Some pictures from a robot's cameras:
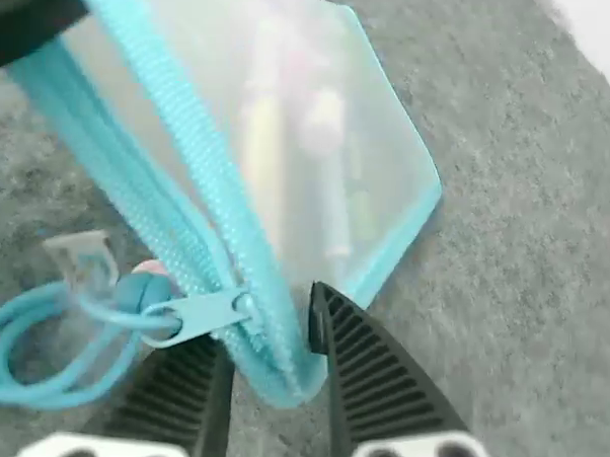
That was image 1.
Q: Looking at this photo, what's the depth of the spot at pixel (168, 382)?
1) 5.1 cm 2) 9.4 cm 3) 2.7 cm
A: 2
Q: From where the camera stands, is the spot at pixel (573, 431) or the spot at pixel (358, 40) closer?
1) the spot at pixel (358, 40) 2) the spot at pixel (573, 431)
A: 2
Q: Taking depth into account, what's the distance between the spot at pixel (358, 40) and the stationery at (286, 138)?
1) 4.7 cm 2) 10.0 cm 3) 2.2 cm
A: 2
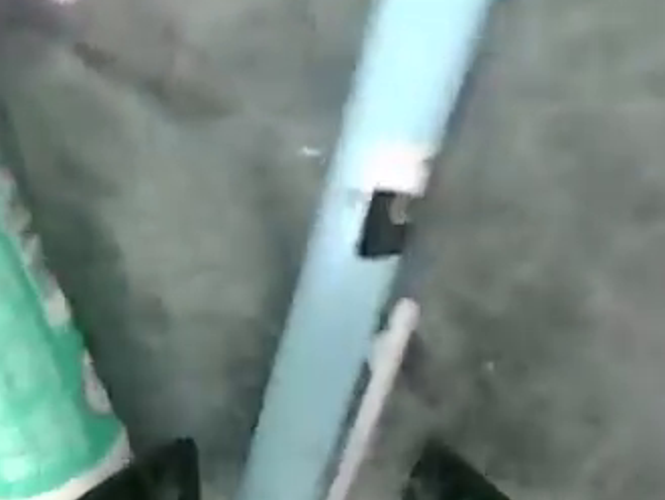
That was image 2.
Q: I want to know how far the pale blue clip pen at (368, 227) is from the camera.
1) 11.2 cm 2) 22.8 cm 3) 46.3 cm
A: 1
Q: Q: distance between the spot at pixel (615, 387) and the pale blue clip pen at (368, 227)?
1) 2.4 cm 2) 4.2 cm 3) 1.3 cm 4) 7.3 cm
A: 2
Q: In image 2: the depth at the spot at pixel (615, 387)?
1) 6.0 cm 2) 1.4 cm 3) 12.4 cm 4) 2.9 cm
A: 3
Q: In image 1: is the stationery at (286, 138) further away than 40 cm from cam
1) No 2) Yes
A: 1
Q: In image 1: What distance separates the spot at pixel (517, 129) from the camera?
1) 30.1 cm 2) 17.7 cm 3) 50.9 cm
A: 1
